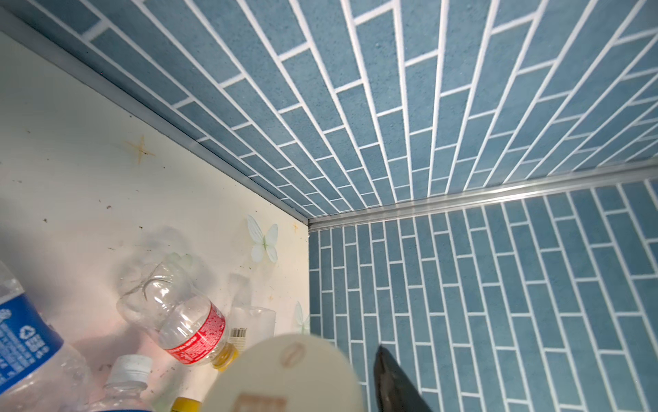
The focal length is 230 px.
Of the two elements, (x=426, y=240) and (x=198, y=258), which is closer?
(x=198, y=258)

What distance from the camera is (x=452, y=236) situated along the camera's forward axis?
23.38 inches

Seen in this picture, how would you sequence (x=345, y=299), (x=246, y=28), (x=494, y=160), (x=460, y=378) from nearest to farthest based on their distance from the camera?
(x=246, y=28) → (x=494, y=160) → (x=460, y=378) → (x=345, y=299)

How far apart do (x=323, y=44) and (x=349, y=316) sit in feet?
1.930

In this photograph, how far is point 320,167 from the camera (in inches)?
18.05

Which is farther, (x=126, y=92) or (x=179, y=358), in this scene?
(x=126, y=92)

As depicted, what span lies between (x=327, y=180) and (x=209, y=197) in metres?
0.249

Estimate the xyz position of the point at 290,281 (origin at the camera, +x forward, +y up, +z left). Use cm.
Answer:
(54.9, -12.5, 7.1)

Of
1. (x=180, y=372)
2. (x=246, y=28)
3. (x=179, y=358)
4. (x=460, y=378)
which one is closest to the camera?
(x=246, y=28)

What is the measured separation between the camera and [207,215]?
0.348 metres

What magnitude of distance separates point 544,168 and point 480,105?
308 millimetres

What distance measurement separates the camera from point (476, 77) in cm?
27.7

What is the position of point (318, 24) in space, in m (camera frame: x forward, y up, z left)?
(0.218, 0.178, 0.002)

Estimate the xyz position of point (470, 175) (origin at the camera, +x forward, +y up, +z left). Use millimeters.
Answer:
(513, 102, -336)

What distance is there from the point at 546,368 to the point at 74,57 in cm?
87.1

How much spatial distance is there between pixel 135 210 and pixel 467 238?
2.177 ft

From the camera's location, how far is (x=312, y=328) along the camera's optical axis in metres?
0.683

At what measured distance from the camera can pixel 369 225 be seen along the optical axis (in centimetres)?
68.9

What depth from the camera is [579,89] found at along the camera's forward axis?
29.7cm

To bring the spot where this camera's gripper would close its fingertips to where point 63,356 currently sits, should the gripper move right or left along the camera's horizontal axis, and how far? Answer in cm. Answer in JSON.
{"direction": "left", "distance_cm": 17.4}

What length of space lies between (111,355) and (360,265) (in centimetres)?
55.0

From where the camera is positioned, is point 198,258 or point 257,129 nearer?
point 198,258

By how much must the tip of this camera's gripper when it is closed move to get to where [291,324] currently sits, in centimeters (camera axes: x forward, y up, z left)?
(43.4, -16.1, 6.6)

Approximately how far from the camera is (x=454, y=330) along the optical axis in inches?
21.42

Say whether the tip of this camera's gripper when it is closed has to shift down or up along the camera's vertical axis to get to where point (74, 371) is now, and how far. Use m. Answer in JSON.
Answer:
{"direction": "down", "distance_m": 0.045}

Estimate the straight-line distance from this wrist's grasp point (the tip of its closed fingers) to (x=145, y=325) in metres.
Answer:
0.218

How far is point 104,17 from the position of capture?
0.211 meters
